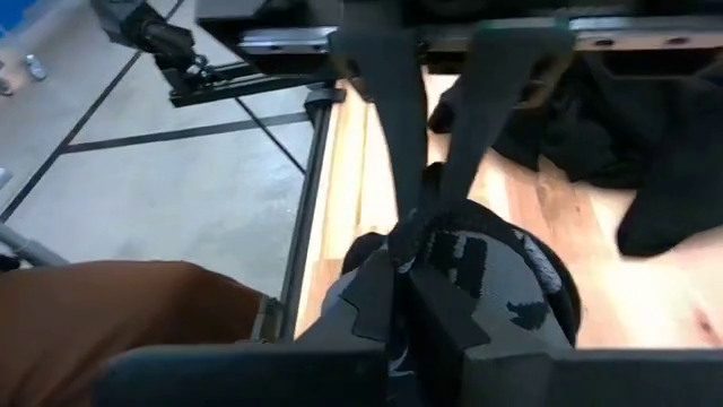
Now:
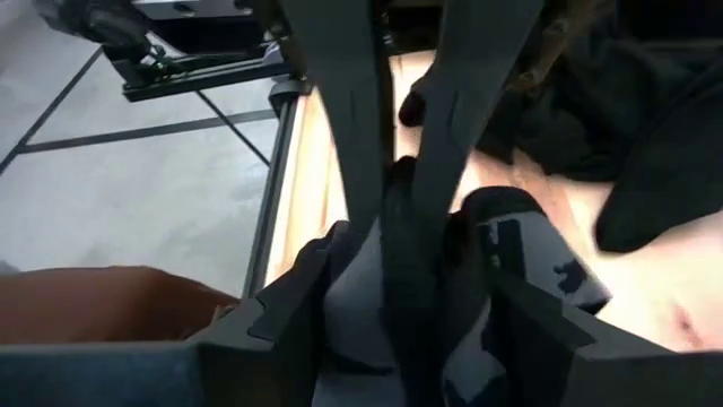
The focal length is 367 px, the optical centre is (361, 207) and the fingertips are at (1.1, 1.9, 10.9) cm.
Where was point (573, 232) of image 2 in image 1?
[596, 236]
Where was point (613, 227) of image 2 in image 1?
[635, 233]
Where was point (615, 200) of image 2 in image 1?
[636, 207]
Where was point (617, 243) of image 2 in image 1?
[639, 248]
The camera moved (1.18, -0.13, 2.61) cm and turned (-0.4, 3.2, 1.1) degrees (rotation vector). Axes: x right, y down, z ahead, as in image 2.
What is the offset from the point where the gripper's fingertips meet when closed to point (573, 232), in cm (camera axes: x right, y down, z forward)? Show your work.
Match in image 1: (596, 236)
Lens distortion: small
With the camera's turn undone = (596, 236) rotated by (0.4, -3.2, -1.1) degrees = (568, 228)
Parallax in x = 568 - 573 = -5 px, too small to triangulate
Depth ≈ 30.5 cm
Right of the camera = (x - centre x) · depth / focal length = (573 - 361) · 30.5 / 367 = 17.6 cm
Down from the camera = (y - centre y) · depth / focal length = (232 - 207) · 30.5 / 367 = 2.1 cm
From the fingertips = (right, down, depth) - fingertips = (17.6, 2.1, 30.5) - (1.1, 1.9, 10.9) = (16.5, 0.2, 19.6) cm
Between the fingers? no
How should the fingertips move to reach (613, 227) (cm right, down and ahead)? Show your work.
Match in image 1: (635, 233)
Lens distortion: small
With the camera's turn undone = (635, 233) rotated by (0.4, -3.2, -1.1) degrees = (605, 225)
Parallax in x = 605 - 613 = -8 px, too small to triangulate
Depth ≈ 28.6 cm
Right of the camera ≈ 19.9 cm
Down from the camera ≈ 1.6 cm
From the fingertips = (right, down, depth) - fingertips = (19.9, 1.6, 28.6) - (1.1, 1.9, 10.9) = (18.8, -0.3, 17.7) cm
Between the fingers? no
